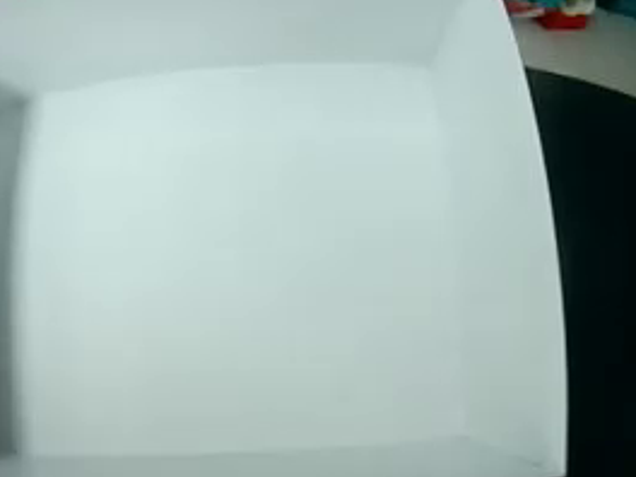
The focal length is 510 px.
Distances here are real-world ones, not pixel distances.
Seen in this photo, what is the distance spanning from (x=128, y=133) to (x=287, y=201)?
13.5 cm

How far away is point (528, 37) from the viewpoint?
1.335m

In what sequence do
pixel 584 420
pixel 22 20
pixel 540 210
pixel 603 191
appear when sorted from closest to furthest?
pixel 540 210, pixel 22 20, pixel 584 420, pixel 603 191

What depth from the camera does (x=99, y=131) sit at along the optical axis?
37.0 cm

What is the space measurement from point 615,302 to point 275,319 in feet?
0.884

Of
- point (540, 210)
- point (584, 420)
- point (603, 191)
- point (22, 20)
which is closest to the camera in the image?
point (540, 210)

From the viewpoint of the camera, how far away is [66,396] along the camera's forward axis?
31.8 centimetres

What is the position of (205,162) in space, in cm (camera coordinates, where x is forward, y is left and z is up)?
(36.5, 8.0, 5.8)

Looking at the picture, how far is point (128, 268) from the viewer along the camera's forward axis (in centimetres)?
34.3

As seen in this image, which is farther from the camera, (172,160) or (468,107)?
(172,160)

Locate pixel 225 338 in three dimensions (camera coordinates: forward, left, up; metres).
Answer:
(0.334, 0.062, -0.066)

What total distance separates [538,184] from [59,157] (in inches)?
13.17

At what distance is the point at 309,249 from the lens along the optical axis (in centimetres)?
35.3

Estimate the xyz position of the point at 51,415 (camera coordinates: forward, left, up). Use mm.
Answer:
(314, 192, -118)

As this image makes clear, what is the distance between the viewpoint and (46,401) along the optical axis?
0.316 metres

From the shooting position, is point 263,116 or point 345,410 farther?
point 263,116

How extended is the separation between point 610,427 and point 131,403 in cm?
36.4

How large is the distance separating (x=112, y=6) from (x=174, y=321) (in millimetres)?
224

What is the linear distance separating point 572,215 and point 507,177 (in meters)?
0.152

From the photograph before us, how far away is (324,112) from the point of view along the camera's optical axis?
1.248 ft

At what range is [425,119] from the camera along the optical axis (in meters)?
0.384

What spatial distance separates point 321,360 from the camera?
334 millimetres
